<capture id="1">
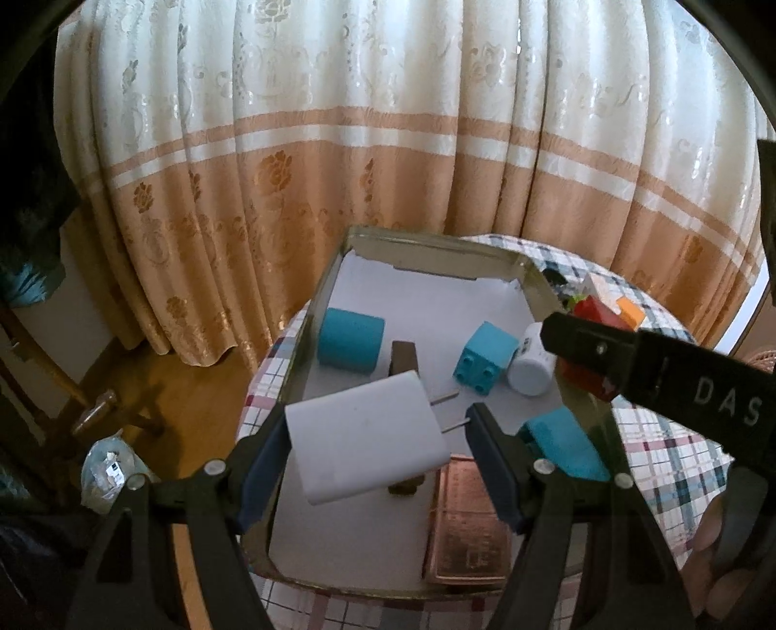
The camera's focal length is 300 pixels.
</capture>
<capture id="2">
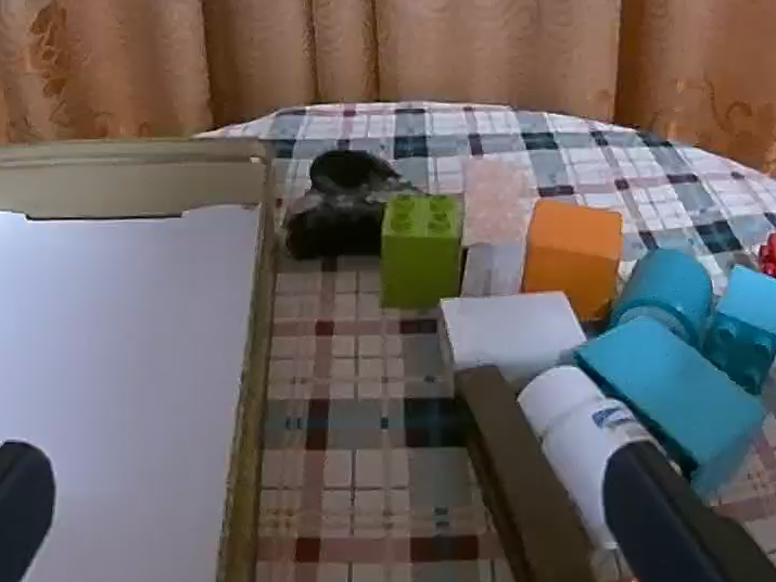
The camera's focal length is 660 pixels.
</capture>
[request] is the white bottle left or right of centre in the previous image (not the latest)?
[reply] right
